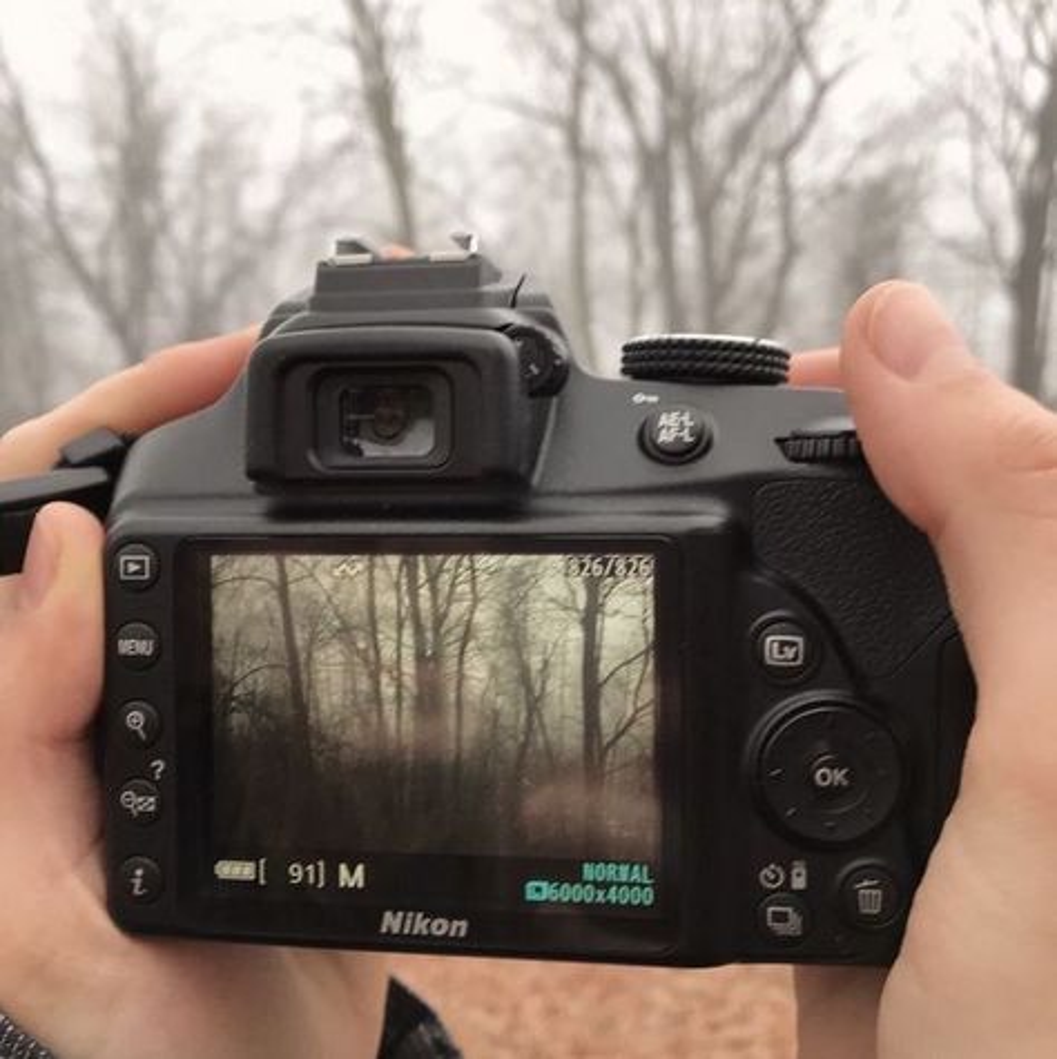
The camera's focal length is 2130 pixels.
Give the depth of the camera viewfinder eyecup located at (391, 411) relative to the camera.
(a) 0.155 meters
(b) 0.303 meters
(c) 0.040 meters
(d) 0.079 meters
b
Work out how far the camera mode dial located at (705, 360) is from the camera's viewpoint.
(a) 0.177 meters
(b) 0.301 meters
b
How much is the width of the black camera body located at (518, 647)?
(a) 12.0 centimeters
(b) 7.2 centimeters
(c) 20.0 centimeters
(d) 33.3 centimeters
a
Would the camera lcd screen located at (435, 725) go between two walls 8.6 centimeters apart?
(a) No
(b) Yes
b
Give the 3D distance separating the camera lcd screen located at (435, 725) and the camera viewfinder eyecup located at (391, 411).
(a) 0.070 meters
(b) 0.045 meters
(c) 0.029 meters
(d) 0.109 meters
b
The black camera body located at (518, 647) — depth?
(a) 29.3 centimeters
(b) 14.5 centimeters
a
